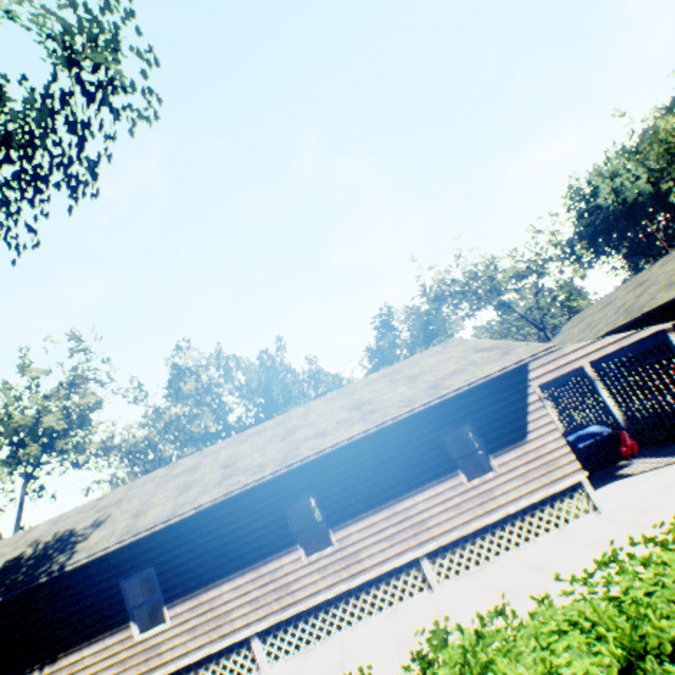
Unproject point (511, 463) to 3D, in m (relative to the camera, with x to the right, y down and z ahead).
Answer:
(4.86, 3.57, 13.66)

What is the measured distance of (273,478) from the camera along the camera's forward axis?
13.4 metres

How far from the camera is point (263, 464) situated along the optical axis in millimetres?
13143

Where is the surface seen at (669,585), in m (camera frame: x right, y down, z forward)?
(2.27, 1.71, 3.45)

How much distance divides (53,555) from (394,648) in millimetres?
9762

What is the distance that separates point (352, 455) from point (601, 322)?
17.1 meters

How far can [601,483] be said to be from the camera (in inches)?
645

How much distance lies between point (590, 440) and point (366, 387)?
8116 mm

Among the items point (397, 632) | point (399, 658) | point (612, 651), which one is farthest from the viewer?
point (397, 632)

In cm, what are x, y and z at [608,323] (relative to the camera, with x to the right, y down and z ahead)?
(1241, -62, 2273)

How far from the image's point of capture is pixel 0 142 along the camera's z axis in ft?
29.2

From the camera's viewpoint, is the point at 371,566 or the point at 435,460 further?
the point at 435,460

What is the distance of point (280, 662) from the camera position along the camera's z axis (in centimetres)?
1216

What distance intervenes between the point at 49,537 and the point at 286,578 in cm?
858

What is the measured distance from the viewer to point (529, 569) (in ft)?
37.7

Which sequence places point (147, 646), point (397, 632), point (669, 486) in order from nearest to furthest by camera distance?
point (397, 632) → point (147, 646) → point (669, 486)

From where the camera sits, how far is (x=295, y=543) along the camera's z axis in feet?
42.4

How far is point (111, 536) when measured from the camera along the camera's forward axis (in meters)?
12.3

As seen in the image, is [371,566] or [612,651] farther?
[371,566]

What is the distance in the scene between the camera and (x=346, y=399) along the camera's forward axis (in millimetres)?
16867

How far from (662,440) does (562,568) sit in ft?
35.0

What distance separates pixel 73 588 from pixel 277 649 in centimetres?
612
